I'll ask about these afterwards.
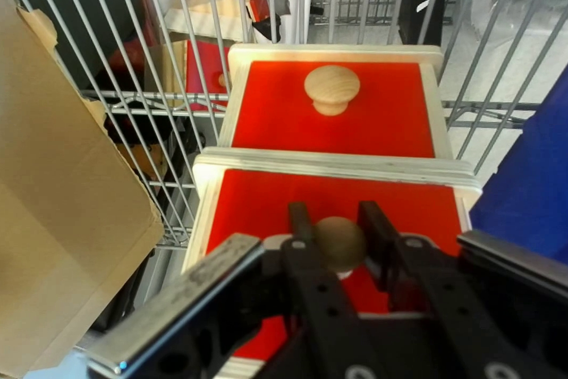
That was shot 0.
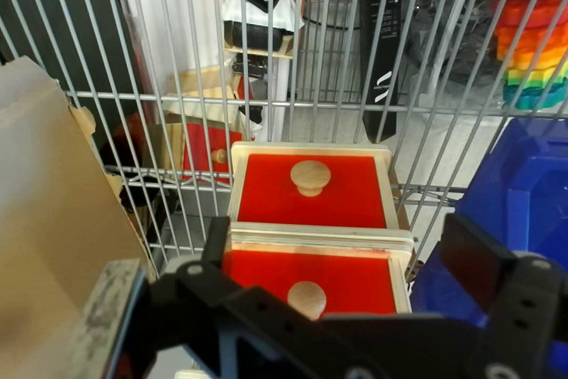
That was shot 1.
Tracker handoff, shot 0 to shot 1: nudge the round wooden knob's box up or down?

down

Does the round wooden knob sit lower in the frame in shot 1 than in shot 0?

yes

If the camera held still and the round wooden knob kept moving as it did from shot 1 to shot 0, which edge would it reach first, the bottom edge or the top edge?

the top edge

